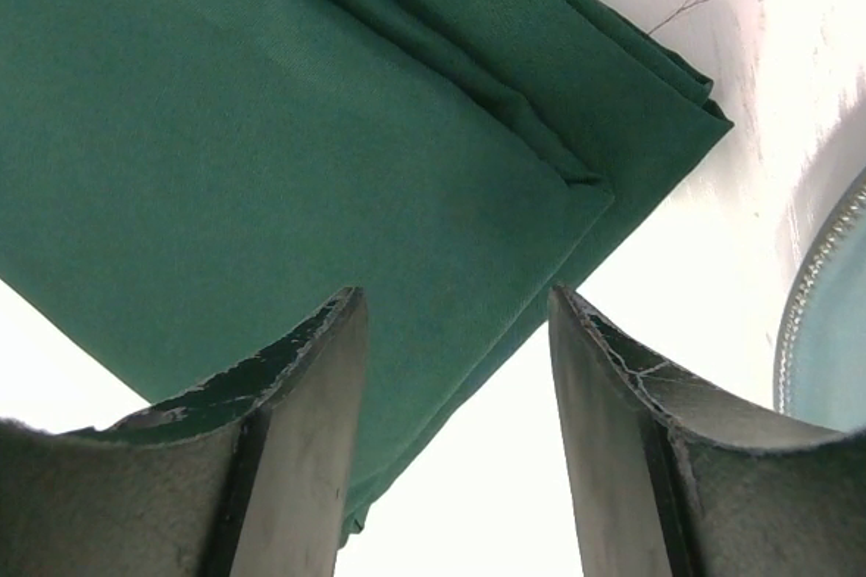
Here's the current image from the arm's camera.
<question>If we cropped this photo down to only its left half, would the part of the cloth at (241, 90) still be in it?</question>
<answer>Yes</answer>
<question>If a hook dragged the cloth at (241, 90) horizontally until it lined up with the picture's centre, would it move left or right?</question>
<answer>Right</answer>
